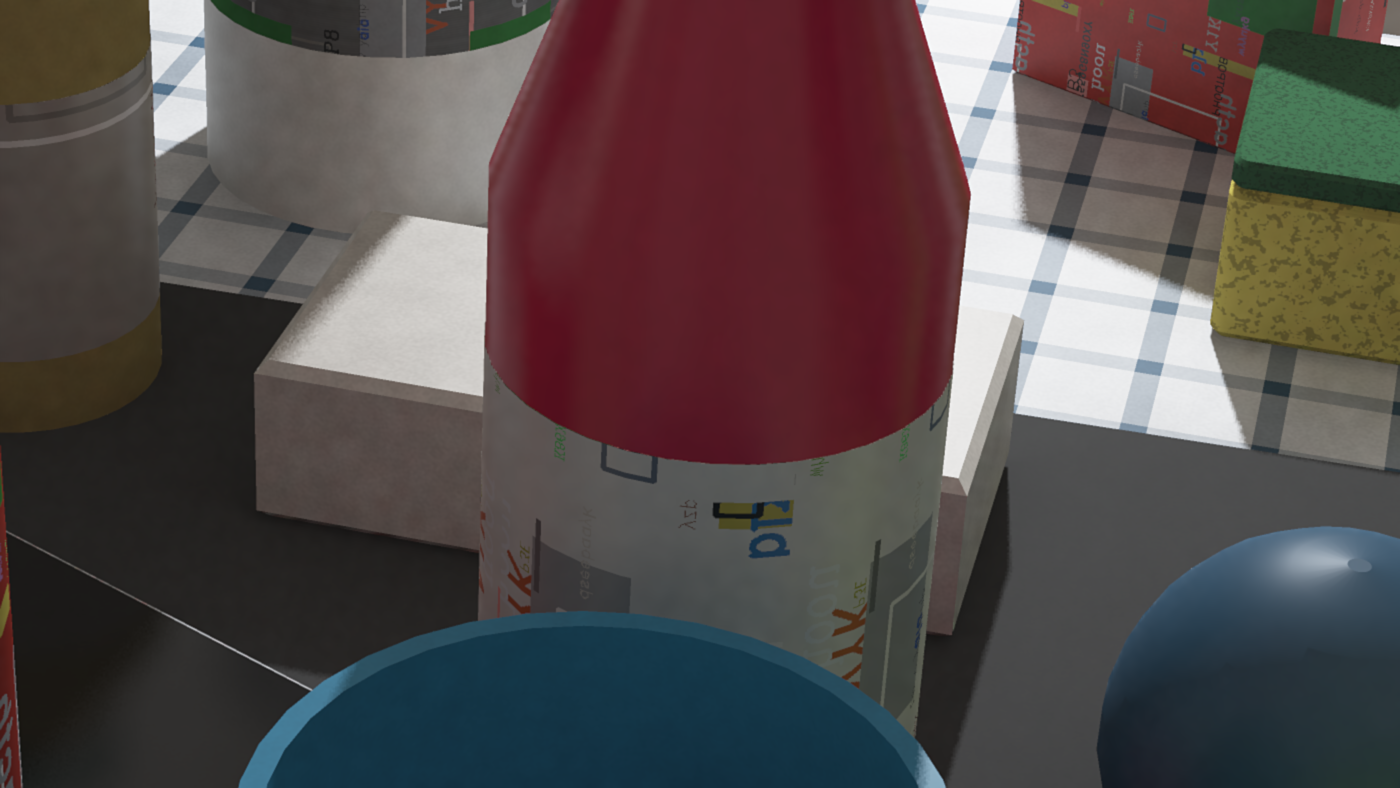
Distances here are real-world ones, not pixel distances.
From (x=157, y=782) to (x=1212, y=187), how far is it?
302 millimetres

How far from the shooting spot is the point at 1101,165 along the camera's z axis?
0.734 metres

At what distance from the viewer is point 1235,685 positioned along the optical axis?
47.4cm

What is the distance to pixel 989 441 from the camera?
0.585 m

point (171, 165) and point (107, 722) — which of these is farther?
point (171, 165)

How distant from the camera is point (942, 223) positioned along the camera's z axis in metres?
0.408

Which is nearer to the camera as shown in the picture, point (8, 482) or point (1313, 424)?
point (8, 482)

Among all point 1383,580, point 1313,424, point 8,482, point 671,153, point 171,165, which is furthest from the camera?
point 171,165

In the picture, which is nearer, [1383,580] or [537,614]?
[537,614]

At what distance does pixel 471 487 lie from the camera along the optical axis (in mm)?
584

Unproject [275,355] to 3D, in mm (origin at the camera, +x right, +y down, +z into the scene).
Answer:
(-73, -7, 584)

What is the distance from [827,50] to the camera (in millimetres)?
392

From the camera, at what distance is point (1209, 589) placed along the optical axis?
48.8 centimetres

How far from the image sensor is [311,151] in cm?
68.3

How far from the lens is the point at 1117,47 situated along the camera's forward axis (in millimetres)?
750

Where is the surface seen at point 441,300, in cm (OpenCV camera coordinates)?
(-4.6, -1.7, 60.4)

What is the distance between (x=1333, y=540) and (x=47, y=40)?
23.8cm

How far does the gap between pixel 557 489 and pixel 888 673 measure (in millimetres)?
52

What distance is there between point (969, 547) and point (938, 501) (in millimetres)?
145

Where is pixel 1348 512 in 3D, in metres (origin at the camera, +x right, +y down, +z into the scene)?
(0.118, 0.022, 0.619)

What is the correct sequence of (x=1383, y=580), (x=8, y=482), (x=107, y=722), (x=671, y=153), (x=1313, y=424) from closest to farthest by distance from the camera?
(x=671, y=153) → (x=1383, y=580) → (x=107, y=722) → (x=8, y=482) → (x=1313, y=424)

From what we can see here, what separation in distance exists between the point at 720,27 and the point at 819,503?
6.2cm

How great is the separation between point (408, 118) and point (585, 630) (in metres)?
0.296
